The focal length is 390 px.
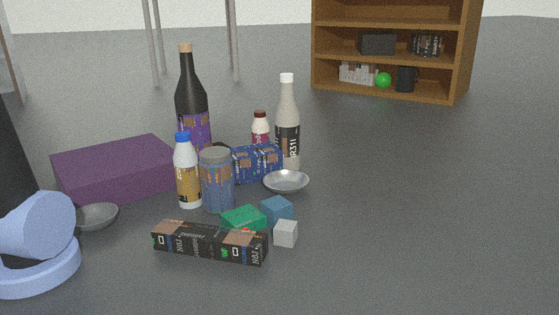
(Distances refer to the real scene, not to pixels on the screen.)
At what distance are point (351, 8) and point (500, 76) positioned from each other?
0.792 meters

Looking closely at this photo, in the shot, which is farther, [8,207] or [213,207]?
[213,207]

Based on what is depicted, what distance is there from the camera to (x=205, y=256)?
643 millimetres

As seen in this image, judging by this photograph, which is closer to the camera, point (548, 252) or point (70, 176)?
point (548, 252)

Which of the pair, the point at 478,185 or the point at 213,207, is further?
the point at 478,185

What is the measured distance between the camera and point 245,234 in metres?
0.640

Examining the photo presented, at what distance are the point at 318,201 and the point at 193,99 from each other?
355 mm

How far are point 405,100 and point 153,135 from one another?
98.0 centimetres

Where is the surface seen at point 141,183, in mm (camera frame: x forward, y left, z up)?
(824, 290, -55)

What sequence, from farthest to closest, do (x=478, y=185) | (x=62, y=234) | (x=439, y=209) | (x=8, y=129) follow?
(x=478, y=185)
(x=439, y=209)
(x=62, y=234)
(x=8, y=129)

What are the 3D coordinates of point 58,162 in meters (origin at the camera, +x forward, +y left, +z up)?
(0.860, 0.486, -0.012)

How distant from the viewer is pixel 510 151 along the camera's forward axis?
1.032 m

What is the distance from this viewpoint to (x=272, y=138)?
3.810 ft

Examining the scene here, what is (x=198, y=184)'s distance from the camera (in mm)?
789

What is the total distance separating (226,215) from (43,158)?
0.645 m

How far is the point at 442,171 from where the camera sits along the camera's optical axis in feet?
3.049

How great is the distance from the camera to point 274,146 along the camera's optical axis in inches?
36.40

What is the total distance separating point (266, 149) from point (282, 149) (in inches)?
1.53

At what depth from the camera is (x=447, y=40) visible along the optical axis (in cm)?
162.9

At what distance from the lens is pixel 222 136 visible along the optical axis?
1186mm

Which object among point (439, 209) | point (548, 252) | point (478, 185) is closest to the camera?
point (548, 252)

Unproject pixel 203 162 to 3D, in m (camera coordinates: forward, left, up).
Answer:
(0.730, 0.143, -0.009)

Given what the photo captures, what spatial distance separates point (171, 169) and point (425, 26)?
41.51 inches
